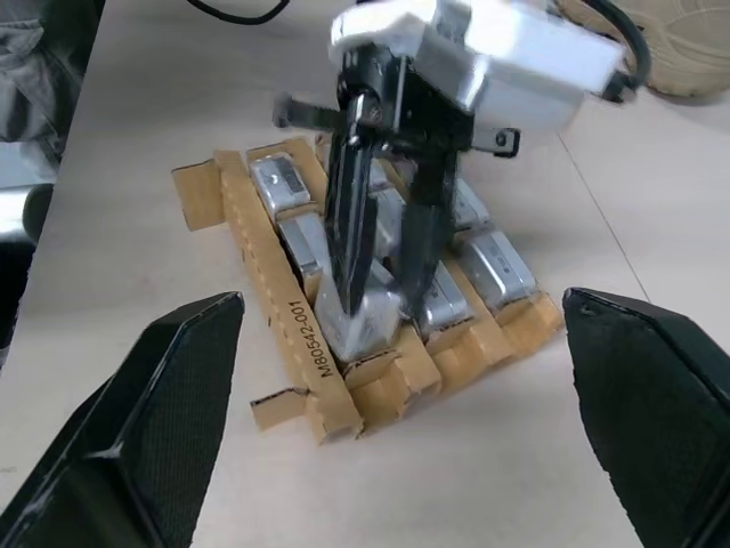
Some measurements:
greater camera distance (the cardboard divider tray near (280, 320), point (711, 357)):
cardboard divider tray near (280, 320)
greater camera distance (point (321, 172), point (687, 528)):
point (321, 172)
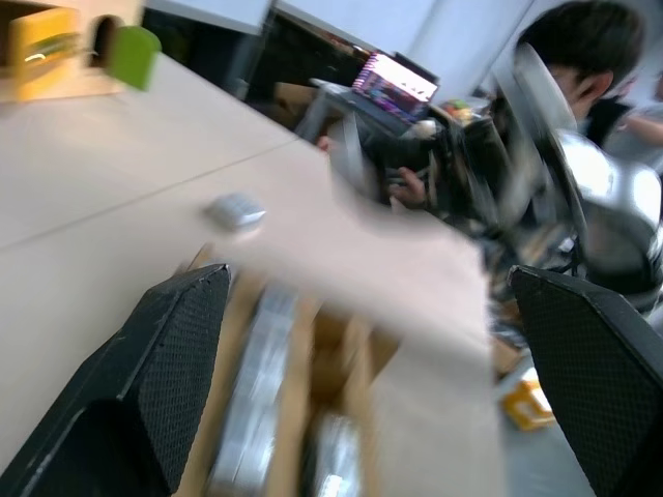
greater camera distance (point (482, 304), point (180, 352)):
point (482, 304)
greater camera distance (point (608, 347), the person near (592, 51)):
person near (592, 51)
